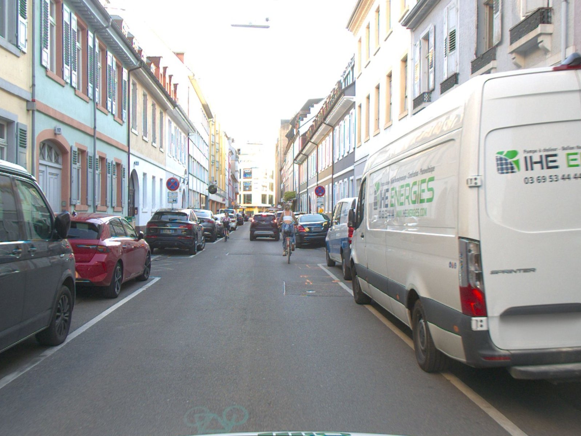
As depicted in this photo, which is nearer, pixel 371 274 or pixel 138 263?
pixel 371 274

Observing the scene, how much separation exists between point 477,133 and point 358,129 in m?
29.5

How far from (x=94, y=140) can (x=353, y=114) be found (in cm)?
1812

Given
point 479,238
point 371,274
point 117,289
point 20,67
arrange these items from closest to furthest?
1. point 479,238
2. point 371,274
3. point 117,289
4. point 20,67

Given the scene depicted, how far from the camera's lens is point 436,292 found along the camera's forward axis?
17.8ft

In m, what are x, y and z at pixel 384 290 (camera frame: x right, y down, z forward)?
(1.26, 0.93, 7.96)

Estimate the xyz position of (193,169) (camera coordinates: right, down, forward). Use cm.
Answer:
(-899, -428, 5410)

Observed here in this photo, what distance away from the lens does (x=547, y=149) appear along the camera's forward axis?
449 cm

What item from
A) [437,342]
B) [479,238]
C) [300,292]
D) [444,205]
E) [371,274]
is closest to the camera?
[479,238]

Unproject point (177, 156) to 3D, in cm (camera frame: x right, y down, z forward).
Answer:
(-827, -428, 4242)

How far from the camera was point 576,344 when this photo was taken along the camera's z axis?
441cm

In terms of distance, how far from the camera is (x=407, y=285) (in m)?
6.54

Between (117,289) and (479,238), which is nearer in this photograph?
(479,238)

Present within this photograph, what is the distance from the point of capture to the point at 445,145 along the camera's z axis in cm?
519

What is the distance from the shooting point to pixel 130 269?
1129cm

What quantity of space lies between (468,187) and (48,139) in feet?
47.1

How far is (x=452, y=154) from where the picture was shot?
4.99 meters

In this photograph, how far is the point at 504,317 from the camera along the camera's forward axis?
4423mm

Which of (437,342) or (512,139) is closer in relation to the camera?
(512,139)

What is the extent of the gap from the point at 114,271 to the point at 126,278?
85cm

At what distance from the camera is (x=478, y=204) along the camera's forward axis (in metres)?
4.45

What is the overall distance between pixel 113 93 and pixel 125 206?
4936 millimetres

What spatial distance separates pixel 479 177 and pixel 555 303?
105cm
